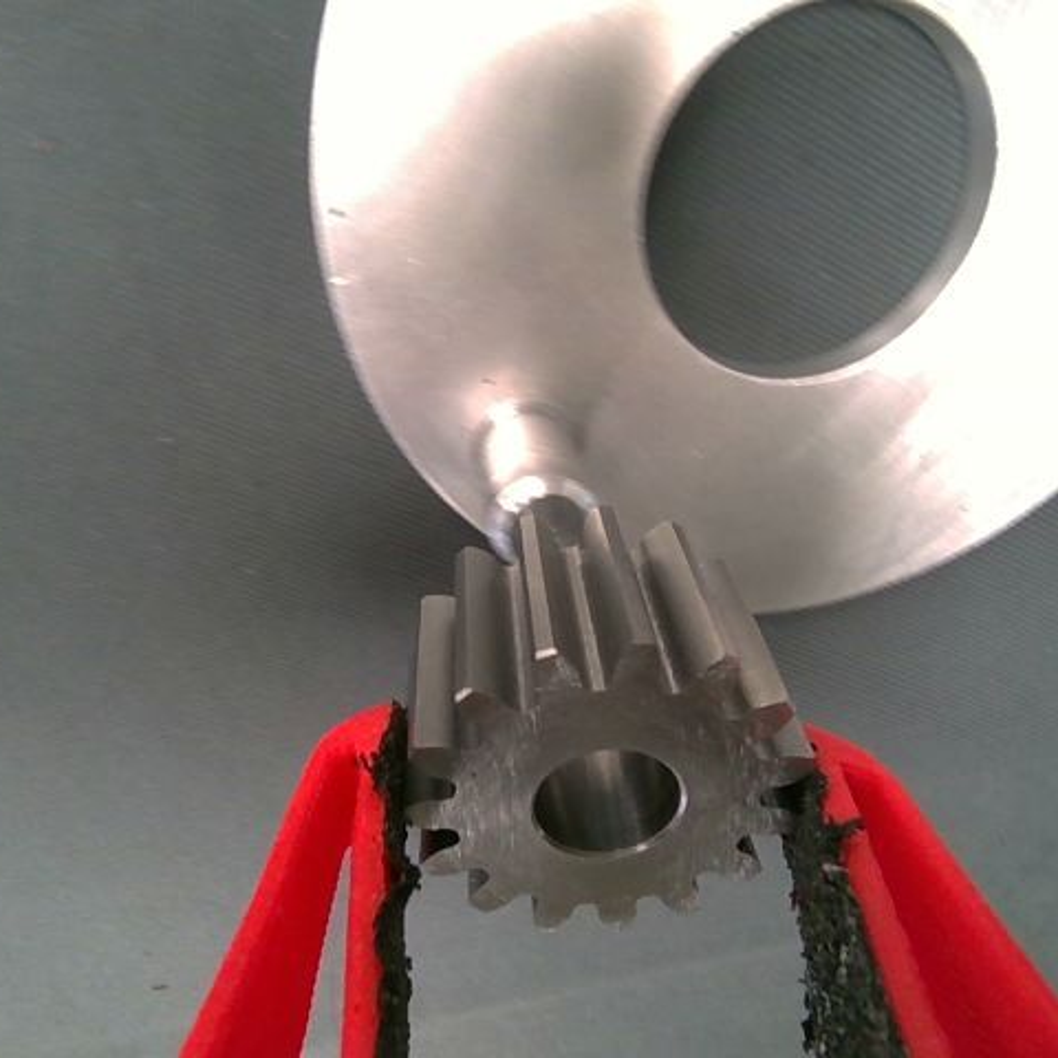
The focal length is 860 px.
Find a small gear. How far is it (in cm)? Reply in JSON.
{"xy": [607, 737], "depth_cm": 8.1}
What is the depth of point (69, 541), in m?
0.14
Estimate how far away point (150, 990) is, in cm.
19.8
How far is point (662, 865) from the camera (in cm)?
9.0
